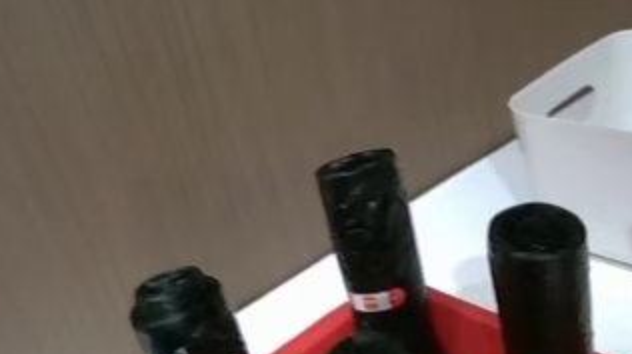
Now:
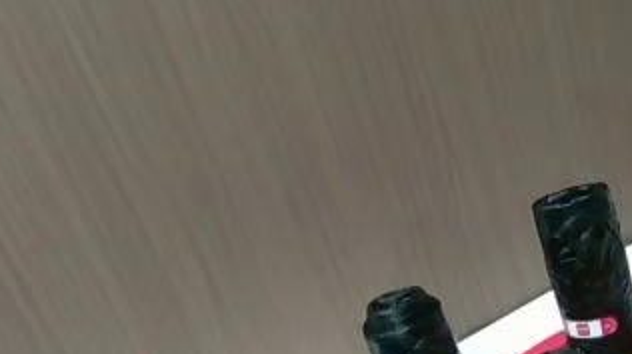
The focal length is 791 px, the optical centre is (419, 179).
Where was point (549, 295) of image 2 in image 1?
[326, 263]
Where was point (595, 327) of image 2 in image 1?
[382, 299]
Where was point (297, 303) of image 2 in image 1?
[39, 285]
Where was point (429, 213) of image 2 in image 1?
[193, 179]
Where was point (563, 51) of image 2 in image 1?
[337, 7]
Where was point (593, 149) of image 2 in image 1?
[366, 111]
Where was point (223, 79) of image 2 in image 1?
out of view
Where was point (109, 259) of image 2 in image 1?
out of view
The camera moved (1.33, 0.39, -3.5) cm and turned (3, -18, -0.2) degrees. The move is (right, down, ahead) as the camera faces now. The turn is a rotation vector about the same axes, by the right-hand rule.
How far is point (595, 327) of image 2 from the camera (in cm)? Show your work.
Same point in image 1: (382, 299)
Lens distortion: small
Corrected for the turn = (382, 299) rotated by (-3, 18, 0.2) degrees = (636, 348)
Parallax in x = 636 - 595 = 41 px
Pixels from centre = 636 - 419 = 217 px
Depth = (focal length * move right - pixels from centre * move ahead) / parallax = (791 * 1.33 - 217 * (-3.5)) / 41 = (1052.03 - (-759.5)) / 41 = 1811.53 / 41 = 44.2 cm
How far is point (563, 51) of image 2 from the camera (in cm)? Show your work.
Same point in image 1: (337, 7)
Lens distortion: small
Corrected for the turn = (337, 7) rotated by (-3, 18, 0.2) degrees = (588, 48)
Parallax in x = 588 - 563 = 25 px
Pixels from centre = 588 - 419 = 169 px
Depth = (focal length * move right - pixels from centre * move ahead) / parallax = (791 * 1.33 - 169 * (-3.5)) / 25 = (1052.03 - (-591.5)) / 25 = 1643.53 / 25 = 65.7 cm
